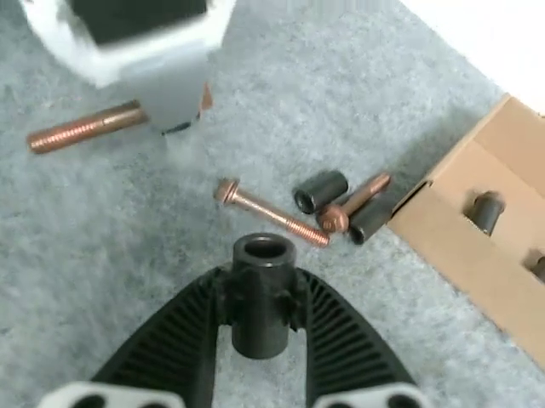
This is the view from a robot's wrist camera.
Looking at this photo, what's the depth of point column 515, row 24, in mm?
384 mm

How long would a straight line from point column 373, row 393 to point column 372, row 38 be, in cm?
38.4 cm

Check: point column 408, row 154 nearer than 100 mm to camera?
no

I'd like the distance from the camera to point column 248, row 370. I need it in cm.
18.6 cm

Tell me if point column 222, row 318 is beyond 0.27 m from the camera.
no

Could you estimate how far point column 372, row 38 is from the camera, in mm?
392 mm

